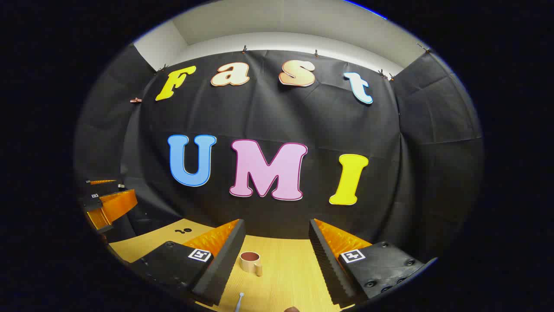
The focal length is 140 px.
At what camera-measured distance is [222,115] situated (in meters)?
0.646

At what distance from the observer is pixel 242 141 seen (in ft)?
2.093

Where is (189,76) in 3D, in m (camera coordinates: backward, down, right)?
(-0.623, -0.634, -0.591)

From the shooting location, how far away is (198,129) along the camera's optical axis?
2.114ft

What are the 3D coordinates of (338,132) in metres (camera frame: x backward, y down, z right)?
(-0.636, -0.154, 0.302)

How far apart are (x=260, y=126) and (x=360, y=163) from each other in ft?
1.781

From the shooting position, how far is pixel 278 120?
0.643 metres

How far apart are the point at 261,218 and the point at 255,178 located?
25.2 centimetres

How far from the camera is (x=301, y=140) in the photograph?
64.2 cm

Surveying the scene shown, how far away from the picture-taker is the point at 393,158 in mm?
619

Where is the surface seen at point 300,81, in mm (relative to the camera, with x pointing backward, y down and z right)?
(-663, -500, 127)

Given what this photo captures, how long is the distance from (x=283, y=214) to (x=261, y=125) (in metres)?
0.507

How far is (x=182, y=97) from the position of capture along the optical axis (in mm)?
622

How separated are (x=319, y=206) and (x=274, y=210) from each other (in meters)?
0.224

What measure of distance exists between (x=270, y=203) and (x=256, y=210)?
0.092m

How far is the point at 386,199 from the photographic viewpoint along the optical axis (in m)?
0.617

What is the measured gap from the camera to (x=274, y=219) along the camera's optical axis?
2.164 feet

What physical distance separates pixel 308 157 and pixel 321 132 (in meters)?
0.156
